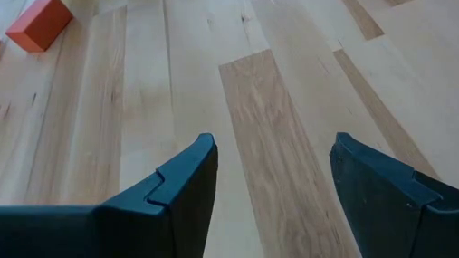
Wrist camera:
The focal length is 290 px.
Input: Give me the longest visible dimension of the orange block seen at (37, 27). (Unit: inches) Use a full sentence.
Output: Physically, the orange block seen at (37, 27) is about 2.6 in in length.
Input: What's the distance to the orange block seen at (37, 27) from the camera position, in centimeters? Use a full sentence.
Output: The camera is separated from the orange block seen at (37, 27) by 31.8 cm.
